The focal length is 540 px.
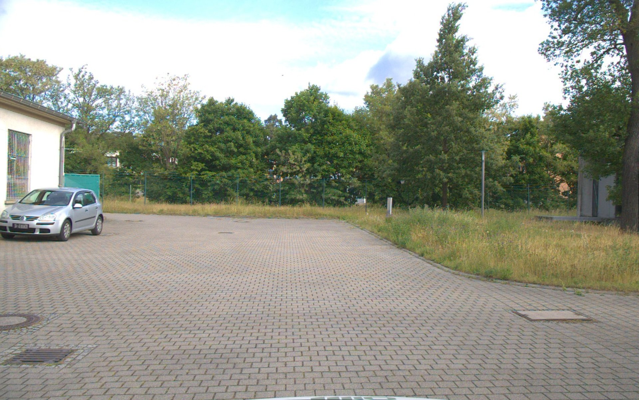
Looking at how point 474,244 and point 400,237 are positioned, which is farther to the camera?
point 400,237

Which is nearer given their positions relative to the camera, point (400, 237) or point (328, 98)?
point (400, 237)

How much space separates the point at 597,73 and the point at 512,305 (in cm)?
1549

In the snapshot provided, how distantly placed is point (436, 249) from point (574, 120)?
11624 millimetres

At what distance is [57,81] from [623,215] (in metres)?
46.5

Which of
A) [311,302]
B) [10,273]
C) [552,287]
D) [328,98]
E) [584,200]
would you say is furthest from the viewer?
[328,98]

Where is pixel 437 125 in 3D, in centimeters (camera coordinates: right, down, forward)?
(690, -412, 3279)

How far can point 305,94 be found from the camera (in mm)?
50589

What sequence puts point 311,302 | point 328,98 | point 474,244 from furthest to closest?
point 328,98
point 474,244
point 311,302

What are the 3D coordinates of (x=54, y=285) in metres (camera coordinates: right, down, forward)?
(-4.30, 1.35, 8.57)

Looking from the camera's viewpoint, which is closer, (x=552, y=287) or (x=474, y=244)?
(x=552, y=287)

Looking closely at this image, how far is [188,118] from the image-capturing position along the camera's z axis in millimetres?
50588

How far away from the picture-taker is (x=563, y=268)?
9599 mm

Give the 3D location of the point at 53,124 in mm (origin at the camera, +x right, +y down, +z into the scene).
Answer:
(-10512, -2659, 20823)

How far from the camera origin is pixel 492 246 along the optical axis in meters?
11.2

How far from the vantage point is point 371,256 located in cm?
1280

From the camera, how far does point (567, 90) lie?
68.0ft

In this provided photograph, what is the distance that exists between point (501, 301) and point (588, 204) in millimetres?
29154

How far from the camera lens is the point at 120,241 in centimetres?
1535

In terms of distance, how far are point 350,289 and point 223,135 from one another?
41.6 meters

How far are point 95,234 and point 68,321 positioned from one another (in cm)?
1209

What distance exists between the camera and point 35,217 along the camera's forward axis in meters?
14.7

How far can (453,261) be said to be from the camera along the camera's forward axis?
36.8 ft
